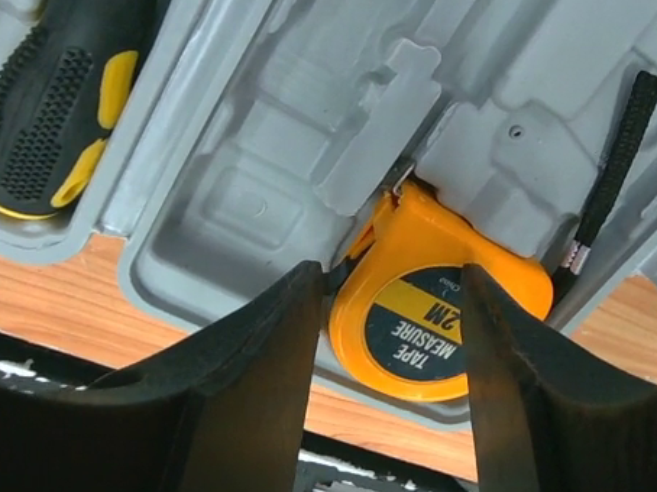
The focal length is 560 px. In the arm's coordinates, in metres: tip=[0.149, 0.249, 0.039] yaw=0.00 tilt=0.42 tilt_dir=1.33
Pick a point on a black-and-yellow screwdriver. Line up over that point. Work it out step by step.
Black-and-yellow screwdriver: at (60, 93)
Going straight down, the gripper lands at: (389, 278)
Gap right in the picture ≈ -0.069 m
Gap up in the picture ≈ 0.053 m
Picture right, in the arm's axes = (cos(yaw), sin(yaw)) = (cos(0.00), sin(0.00)) = (1.000, 0.000)
Picture up, in the arm's axes = (-sin(yaw), cos(yaw)) = (0.000, 1.000)
Move = gap right × picture right + gap up × picture up = -0.069 × (1.000, 0.000) + 0.053 × (0.000, 1.000) = (-0.069, 0.053) m
New position = tip + move = (0.149, 0.249) + (-0.069, 0.053) = (0.080, 0.302) m
Distance to move = √((-0.069)² + 0.053²) = 0.087 m
Lined up before the move (within 0.02 m)? 0.087 ≥ 0.02, so no
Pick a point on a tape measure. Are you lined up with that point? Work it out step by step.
Tape measure: at (394, 324)
Going straight down, the gripper lands at: (389, 278)
Gap right in the picture ≈ 0.000 m
Gap up in the picture ≈ -0.014 m
Picture right, in the arm's axes = (cos(yaw), sin(yaw)) = (cos(0.00), sin(0.00)) = (1.000, 0.000)
Picture up, in the arm's axes = (-sin(yaw), cos(yaw)) = (0.000, 1.000)
Move = gap right × picture right + gap up × picture up = 0.000 × (1.000, 0.000) + (-0.014) × (0.000, 1.000) = (0.000, -0.014) m
New position = tip + move = (0.149, 0.249) + (0.000, -0.014) = (0.149, 0.235) m
Distance to move = √(0.000² + (-0.014)²) = 0.014 m
Lined up (within 0.02 m)? 0.014 < 0.02, so yes
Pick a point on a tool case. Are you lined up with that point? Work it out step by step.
Tool case: at (362, 2)
Going straight down, the gripper lands at: (389, 278)
Gap right in the picture ≈ -0.005 m
Gap up in the picture ≈ 0.068 m
Picture right, in the arm's axes = (cos(yaw), sin(yaw)) = (cos(0.00), sin(0.00)) = (1.000, 0.000)
Picture up, in the arm's axes = (-sin(yaw), cos(yaw)) = (0.000, 1.000)
Move = gap right × picture right + gap up × picture up = -0.005 × (1.000, 0.000) + 0.068 × (0.000, 1.000) = (-0.005, 0.068) m
New position = tip + move = (0.149, 0.249) + (-0.005, 0.068) = (0.144, 0.317) m
Distance to move = √((-0.005)² + 0.068²) = 0.068 m
Lined up (within 0.02 m)? 0.068 ≥ 0.02, so no
